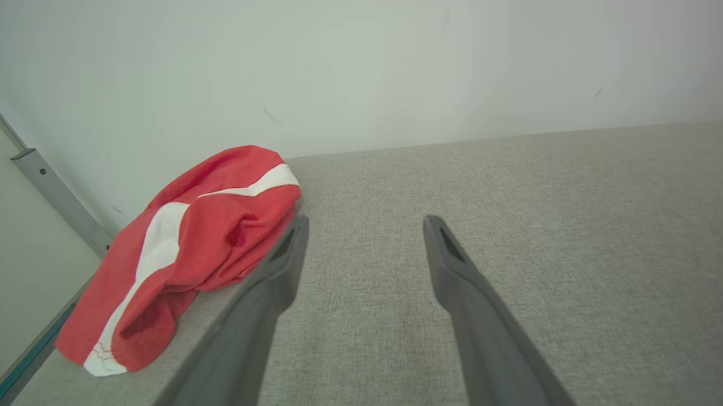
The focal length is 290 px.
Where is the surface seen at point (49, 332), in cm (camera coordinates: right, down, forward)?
(-62.8, 26.1, 54.5)

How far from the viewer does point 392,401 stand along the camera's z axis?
13.1 cm

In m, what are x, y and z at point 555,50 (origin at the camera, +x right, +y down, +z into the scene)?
(0.294, -0.230, 0.415)

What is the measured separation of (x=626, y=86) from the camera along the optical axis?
43.8cm

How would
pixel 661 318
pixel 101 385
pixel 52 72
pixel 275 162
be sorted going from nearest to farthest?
pixel 661 318
pixel 101 385
pixel 275 162
pixel 52 72

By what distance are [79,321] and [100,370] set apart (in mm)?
55

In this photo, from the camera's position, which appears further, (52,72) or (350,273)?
(52,72)

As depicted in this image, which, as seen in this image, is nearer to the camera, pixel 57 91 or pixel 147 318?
pixel 147 318

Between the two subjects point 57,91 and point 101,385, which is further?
point 57,91

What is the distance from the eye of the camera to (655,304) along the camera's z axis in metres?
0.14

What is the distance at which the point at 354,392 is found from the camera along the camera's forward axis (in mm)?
137

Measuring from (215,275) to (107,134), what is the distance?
0.55m

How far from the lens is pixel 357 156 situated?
35.0 cm

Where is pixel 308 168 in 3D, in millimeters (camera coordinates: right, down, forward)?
(-62, -40, 334)

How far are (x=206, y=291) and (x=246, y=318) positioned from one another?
0.539ft

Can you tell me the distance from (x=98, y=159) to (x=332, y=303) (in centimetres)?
66.4

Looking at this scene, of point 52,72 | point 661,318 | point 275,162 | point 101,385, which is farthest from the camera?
point 52,72

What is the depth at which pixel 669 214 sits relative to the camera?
18.7 centimetres

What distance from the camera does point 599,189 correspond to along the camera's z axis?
0.720 feet

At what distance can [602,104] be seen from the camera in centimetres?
45.7

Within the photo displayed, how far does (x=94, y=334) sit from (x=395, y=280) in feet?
0.68

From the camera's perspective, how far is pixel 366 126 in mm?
496

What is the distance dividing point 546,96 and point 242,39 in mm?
491
